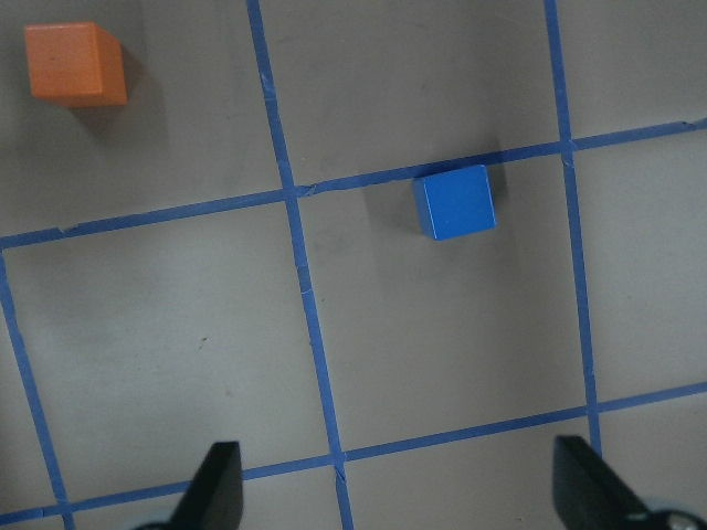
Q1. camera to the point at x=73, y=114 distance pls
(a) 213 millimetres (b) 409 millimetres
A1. (b) 409 millimetres

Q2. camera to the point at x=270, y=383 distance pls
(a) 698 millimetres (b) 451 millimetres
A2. (b) 451 millimetres

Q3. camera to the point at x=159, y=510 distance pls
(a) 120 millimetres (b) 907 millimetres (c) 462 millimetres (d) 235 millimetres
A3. (c) 462 millimetres

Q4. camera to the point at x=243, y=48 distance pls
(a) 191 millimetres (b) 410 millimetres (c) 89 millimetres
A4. (b) 410 millimetres

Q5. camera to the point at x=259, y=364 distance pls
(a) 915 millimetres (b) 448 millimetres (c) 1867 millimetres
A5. (b) 448 millimetres

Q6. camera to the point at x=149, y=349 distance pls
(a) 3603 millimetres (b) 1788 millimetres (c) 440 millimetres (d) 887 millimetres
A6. (c) 440 millimetres

